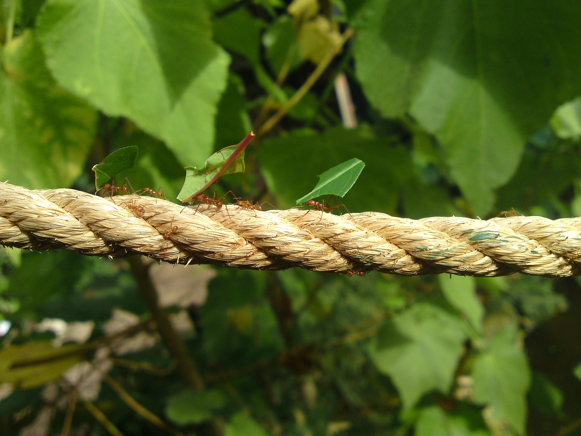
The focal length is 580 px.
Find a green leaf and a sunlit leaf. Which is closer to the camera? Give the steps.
Green leaf: pixel (331, 155), depth ≈ 23.3 cm
Sunlit leaf: pixel (336, 180), depth ≈ 11.8 cm
Compare the depths: 11.8 < 23.3
Closer to the camera: sunlit leaf
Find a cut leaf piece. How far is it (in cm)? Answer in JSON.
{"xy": [214, 169], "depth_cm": 12.2}
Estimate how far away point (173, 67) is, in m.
0.183
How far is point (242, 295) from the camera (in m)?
0.329
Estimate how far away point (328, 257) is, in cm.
12.7
